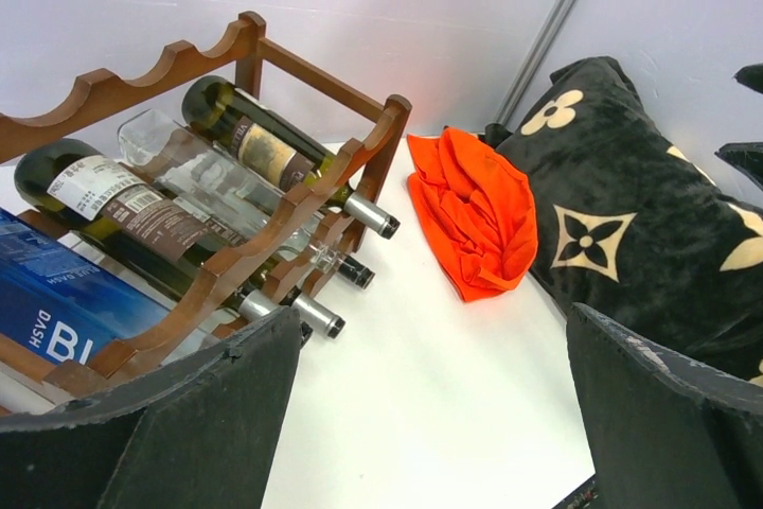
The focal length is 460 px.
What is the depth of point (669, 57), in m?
0.807
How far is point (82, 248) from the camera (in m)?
0.408
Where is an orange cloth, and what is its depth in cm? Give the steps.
Position in the image: (468, 190)
Edges: (422, 226), (529, 187)
Apparent span = √((529 - 422)² + (226 - 187)²) = 114 px
Real span ≈ 19.7 cm
Distance = focal length × real span / apparent span = 460 × 19.7 / 114 = 79.5 cm
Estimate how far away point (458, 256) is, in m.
0.771
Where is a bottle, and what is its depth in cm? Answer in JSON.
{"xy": [226, 116], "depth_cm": 54.0}
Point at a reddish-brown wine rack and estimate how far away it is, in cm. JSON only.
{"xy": [104, 94], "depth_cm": 40.1}
